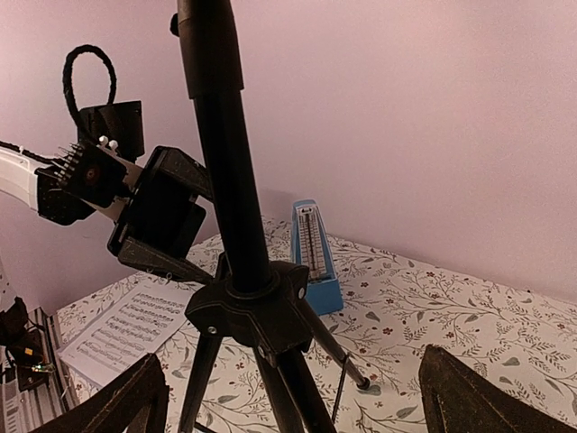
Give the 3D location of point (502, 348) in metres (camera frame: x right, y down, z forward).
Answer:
(0.337, 0.212, 0.373)

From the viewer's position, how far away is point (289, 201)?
2.975 feet

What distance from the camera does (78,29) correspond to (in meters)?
0.570

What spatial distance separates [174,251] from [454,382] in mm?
224

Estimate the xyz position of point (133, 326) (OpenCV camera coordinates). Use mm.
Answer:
(-319, 228, 546)

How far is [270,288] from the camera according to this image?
13.3 cm

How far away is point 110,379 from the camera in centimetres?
41.1

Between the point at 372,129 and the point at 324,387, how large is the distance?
0.515m

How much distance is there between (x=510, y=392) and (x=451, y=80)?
52.6 centimetres

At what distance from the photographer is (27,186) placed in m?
0.265

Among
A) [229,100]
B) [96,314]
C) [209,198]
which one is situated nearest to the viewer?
[229,100]

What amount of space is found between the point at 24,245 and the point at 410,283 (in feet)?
3.036

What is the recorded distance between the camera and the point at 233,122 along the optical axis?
10.5 centimetres

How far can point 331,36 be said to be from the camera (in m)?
0.613

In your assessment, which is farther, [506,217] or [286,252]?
[286,252]

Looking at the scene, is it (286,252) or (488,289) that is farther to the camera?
(286,252)

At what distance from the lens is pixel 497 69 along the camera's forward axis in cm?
41.0
